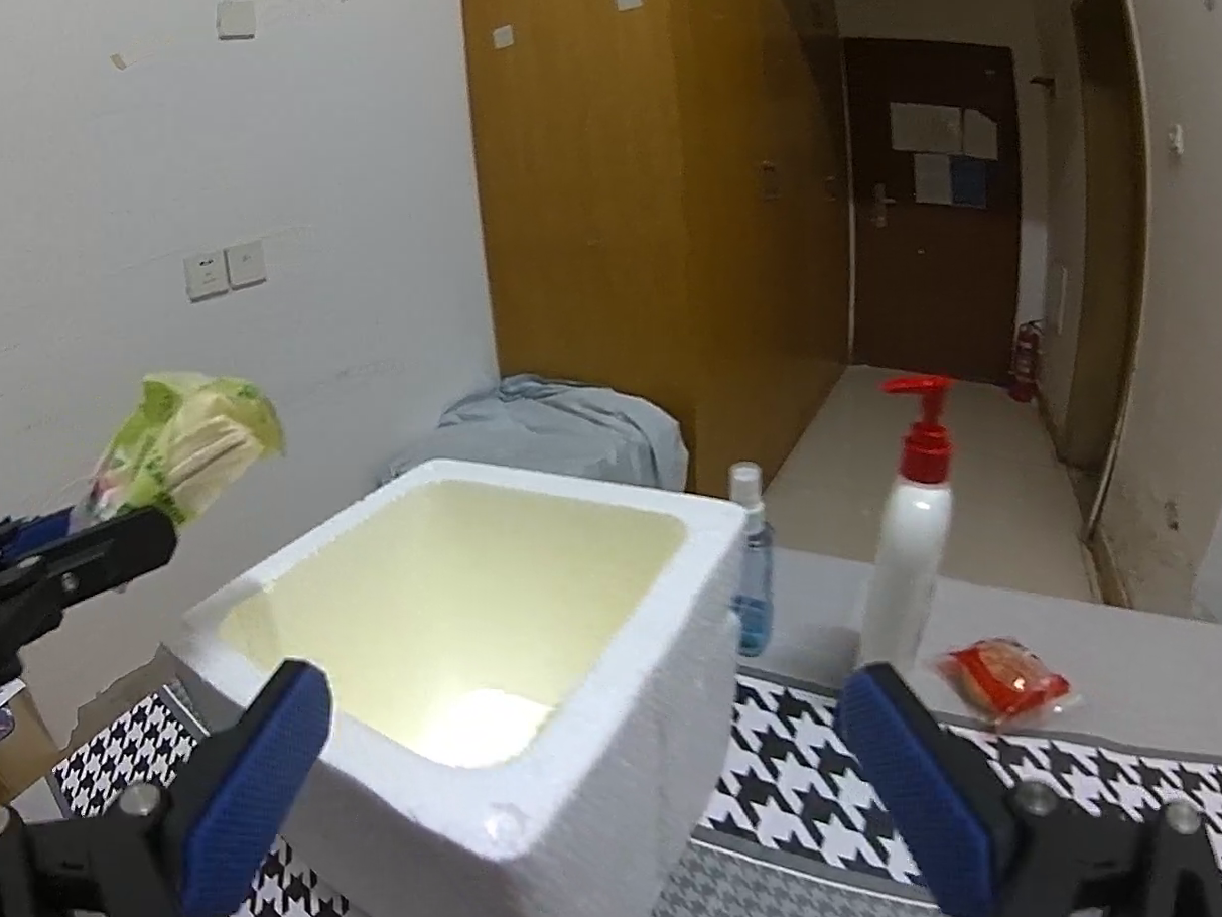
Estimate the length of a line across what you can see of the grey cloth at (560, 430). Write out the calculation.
Real size: about 60.4 cm
Opposite edges: (438, 426), (680, 435)
Apparent size = sqrt((680 - 438)^2 + (435 - 426)^2) = 242 px
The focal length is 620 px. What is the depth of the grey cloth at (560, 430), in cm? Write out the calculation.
Depth = focal length * real size / apparent size = 620 * 60.4 / 242 = 154.7 cm
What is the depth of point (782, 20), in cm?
174.3
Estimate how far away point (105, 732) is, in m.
0.34
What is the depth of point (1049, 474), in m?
2.09
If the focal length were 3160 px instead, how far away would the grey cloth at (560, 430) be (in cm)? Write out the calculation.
Depth = focal length * real size / apparent size = 3160 * 60.4 / 242 = 788.7 cm
